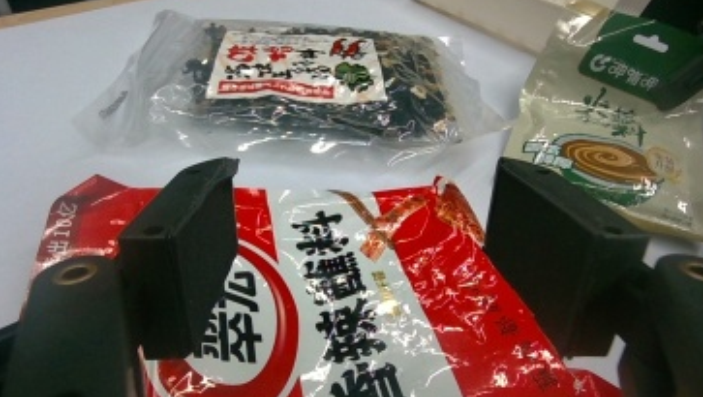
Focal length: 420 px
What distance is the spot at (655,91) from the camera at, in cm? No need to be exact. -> Around 31 centimetres
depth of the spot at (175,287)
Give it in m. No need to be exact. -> Around 0.07 metres
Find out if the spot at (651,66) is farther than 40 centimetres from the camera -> Nope
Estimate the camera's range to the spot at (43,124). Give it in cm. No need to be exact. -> Around 26 centimetres
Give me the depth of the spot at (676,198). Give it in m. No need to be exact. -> Around 0.27 metres
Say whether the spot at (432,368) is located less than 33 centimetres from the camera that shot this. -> Yep
